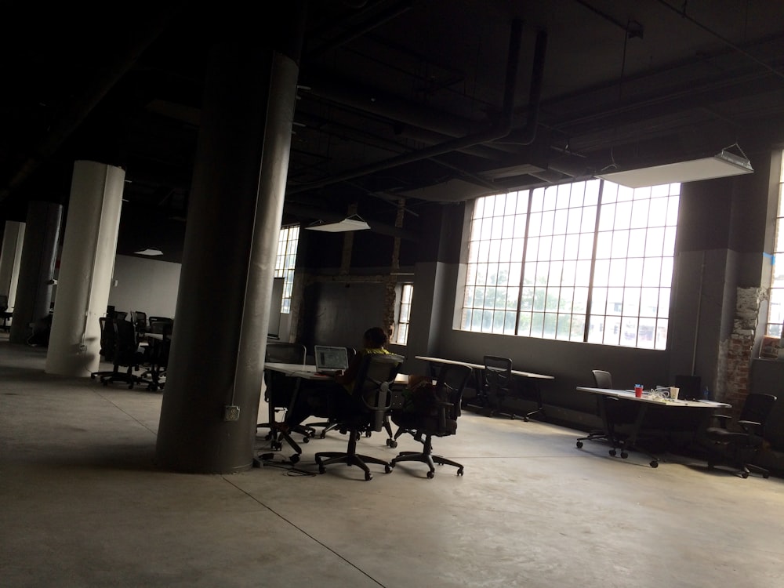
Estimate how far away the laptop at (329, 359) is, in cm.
613.7
